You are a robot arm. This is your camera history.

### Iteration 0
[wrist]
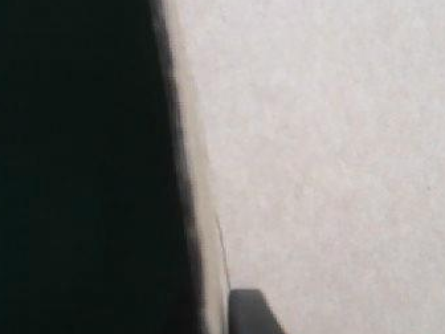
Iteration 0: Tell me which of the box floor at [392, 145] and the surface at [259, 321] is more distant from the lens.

the box floor at [392, 145]

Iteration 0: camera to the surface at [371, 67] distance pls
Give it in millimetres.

approx. 230mm


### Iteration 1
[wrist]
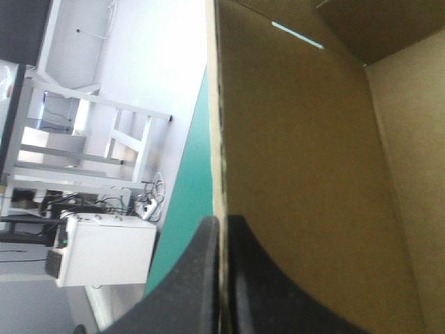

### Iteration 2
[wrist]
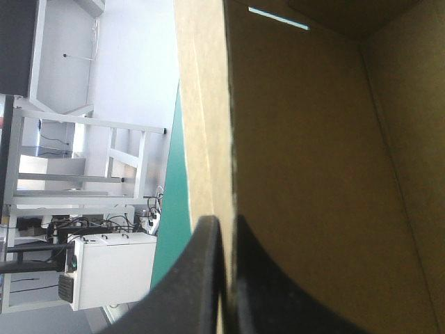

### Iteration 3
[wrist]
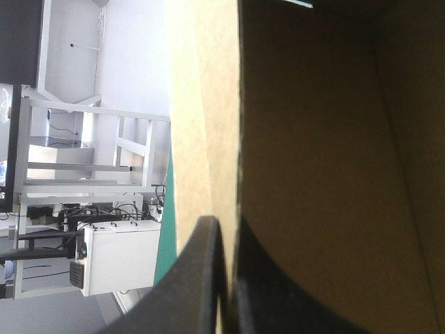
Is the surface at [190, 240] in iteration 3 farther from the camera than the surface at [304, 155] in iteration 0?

no

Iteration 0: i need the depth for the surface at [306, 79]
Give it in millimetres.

approx. 216mm

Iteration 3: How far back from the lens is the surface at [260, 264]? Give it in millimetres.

approx. 84mm

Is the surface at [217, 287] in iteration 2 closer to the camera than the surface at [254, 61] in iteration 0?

yes

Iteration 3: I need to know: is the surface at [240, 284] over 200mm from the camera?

no

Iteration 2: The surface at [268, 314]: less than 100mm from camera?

yes

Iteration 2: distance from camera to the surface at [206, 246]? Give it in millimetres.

approx. 93mm

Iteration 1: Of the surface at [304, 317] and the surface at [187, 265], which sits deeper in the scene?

the surface at [187, 265]

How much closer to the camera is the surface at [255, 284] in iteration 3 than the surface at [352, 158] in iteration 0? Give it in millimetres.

151mm

